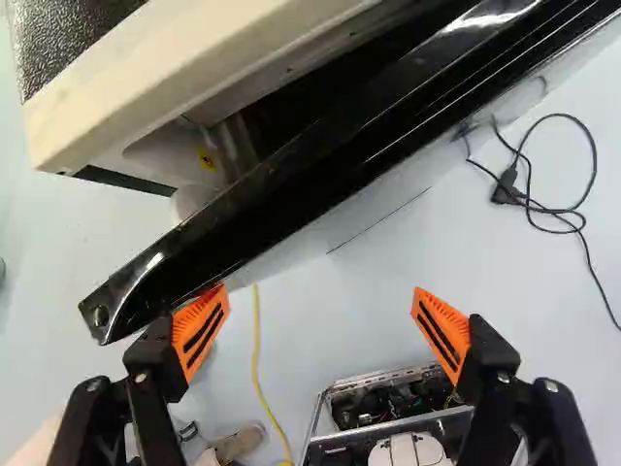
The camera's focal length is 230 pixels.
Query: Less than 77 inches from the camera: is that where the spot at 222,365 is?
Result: yep
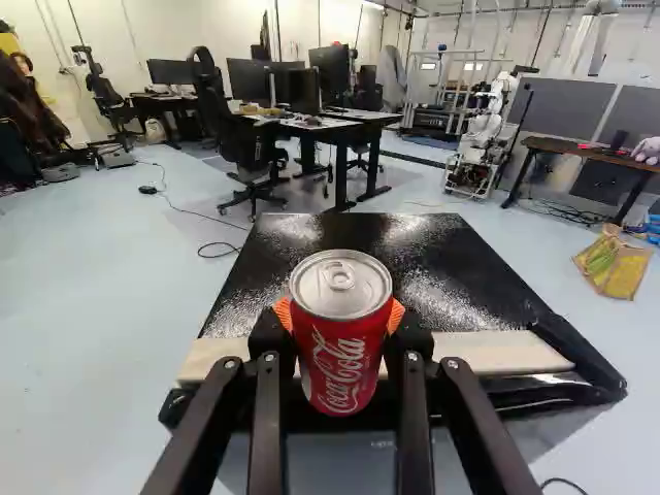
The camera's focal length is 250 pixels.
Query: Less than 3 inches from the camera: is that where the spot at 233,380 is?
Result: nope
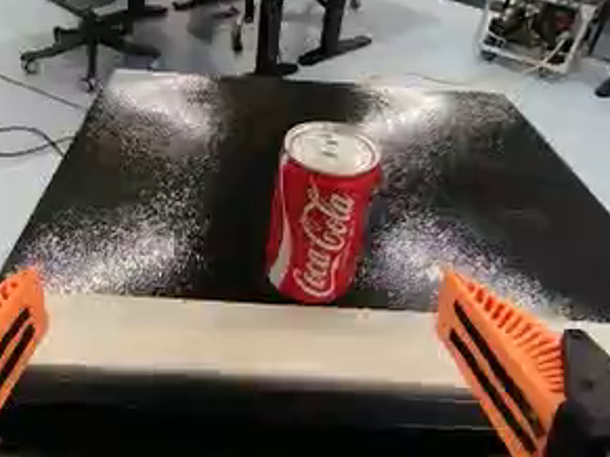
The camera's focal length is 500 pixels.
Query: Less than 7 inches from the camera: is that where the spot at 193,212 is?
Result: nope
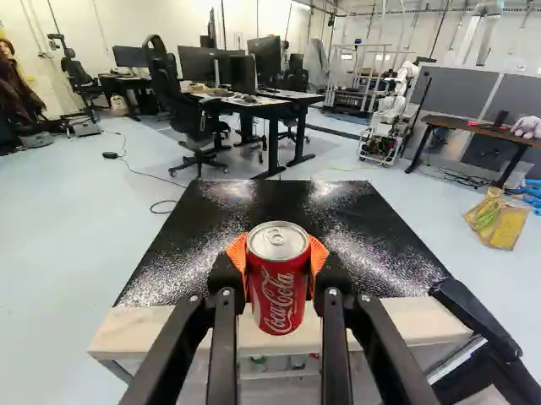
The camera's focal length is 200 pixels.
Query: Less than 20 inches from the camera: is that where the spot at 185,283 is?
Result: yep
